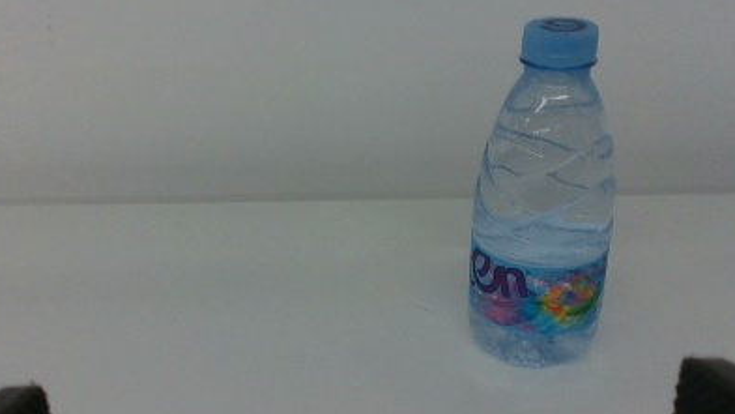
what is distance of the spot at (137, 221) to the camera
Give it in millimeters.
Around 581 millimeters.
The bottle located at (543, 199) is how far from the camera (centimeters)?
I'd estimate 37.8 centimeters.
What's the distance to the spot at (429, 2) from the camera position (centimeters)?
The depth is 60.9 centimeters.
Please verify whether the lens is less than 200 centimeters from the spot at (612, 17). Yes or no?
Yes
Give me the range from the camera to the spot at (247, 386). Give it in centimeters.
Estimated at 41.8 centimeters.
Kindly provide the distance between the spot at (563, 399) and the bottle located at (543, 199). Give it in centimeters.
roughly 10.3 centimeters
